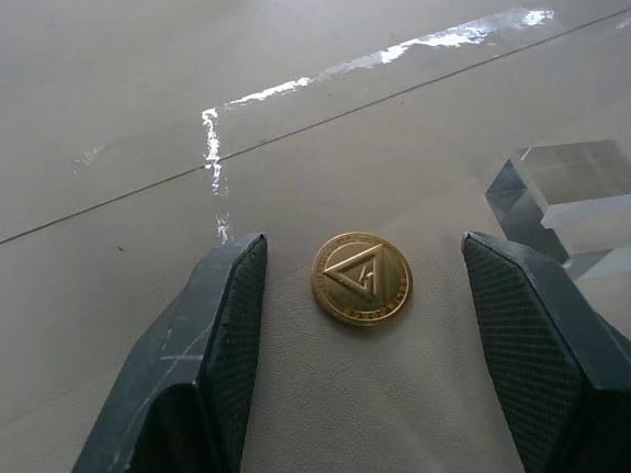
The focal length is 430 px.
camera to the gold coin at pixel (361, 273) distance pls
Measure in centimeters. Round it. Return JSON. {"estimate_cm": 10}
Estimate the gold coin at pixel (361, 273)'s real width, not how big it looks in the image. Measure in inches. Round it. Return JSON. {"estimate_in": 1}
